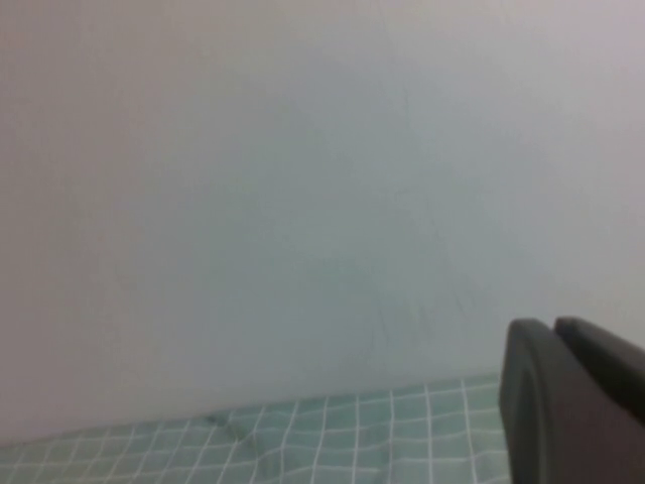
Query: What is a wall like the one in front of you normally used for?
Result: Enclosing or dividing a room.
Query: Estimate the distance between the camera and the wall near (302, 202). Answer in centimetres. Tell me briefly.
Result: 72.2 cm or so.
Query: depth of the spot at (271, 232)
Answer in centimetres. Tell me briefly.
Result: Estimated at 74.6 cm.
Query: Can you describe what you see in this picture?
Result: A plain, pale surface like a wall rises behind a greenish-grey cloth with a grid of light lines, and a dark, blurry object sticks up at the lower right.
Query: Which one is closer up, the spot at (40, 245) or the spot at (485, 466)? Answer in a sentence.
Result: The spot at (485, 466) is closer.
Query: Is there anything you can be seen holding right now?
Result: No, nothing visible.
